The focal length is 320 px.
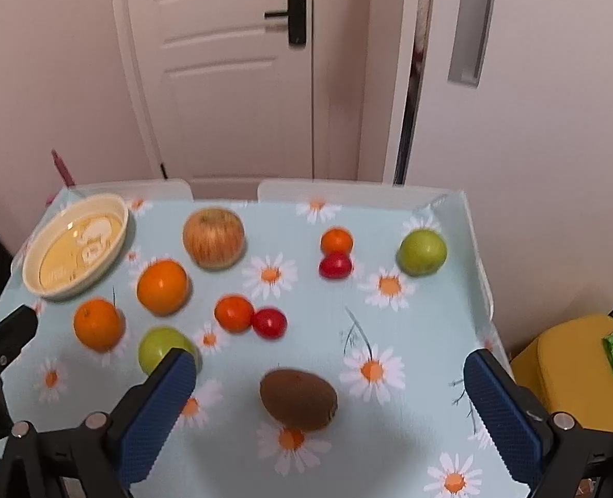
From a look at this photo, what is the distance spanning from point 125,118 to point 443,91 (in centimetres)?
131.0

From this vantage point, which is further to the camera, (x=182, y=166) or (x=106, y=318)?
(x=182, y=166)

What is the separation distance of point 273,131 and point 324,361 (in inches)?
45.77

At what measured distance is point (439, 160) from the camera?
1.439 feet

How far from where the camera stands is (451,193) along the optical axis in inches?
14.93

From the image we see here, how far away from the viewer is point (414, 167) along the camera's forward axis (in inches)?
17.91

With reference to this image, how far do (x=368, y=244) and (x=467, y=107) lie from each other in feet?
0.799

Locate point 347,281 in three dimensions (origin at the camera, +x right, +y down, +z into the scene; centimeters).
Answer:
(4.5, 3.6, 34.5)

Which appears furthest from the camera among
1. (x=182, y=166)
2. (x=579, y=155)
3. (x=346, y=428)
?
(x=182, y=166)

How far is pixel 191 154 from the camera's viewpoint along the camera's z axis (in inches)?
54.21

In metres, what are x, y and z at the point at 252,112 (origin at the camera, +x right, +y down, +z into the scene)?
(-0.225, -0.559, 1.205)

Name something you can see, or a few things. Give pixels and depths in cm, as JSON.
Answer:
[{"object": "yellow stool", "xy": [581, 375], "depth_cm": 50.9}, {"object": "daisy-printed pale blue tablecloth", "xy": [410, 324], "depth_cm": 30.3}, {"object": "brown fuzzy oval kiwi", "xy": [299, 400], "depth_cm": 22.2}]

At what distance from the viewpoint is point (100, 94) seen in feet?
3.113

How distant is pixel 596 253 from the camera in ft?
1.696

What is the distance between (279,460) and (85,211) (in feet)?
1.542

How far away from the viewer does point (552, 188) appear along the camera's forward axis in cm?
43.2

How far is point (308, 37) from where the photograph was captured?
0.961 m

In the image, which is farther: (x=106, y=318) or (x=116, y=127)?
(x=116, y=127)
